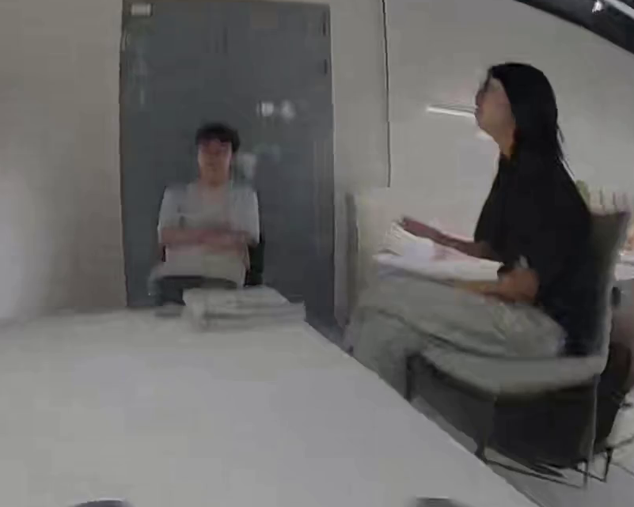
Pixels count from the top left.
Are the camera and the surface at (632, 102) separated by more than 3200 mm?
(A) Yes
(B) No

A

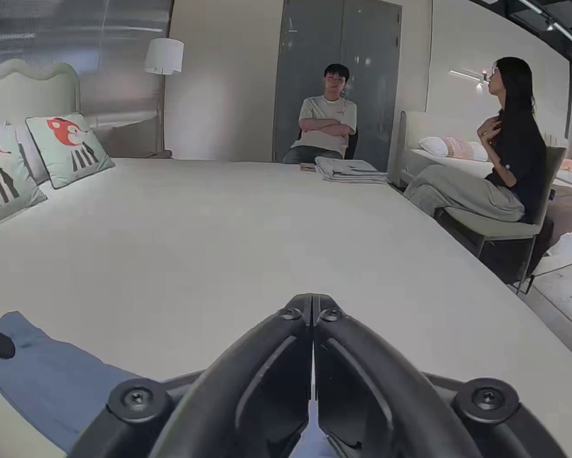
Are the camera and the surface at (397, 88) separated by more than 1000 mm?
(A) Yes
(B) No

A

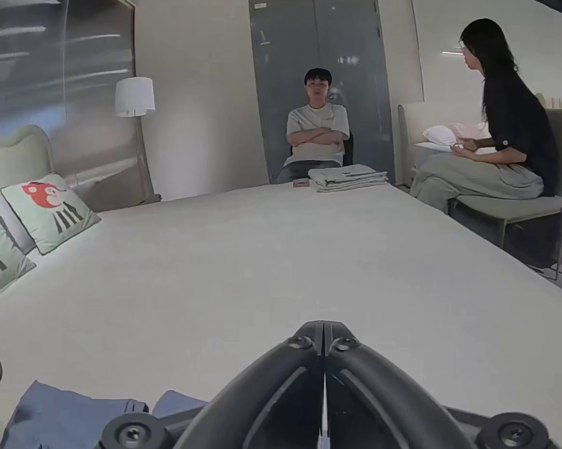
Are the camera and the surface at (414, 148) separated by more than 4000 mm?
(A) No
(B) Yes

A

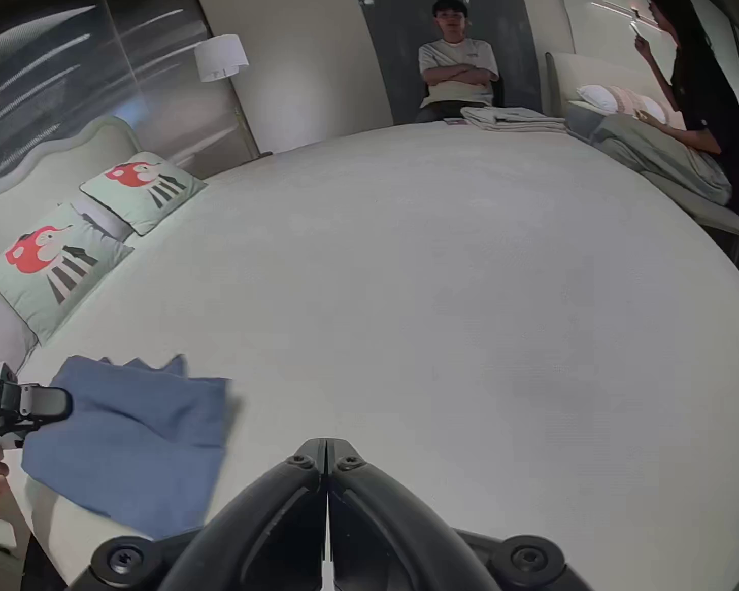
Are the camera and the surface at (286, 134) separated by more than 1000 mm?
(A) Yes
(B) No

A

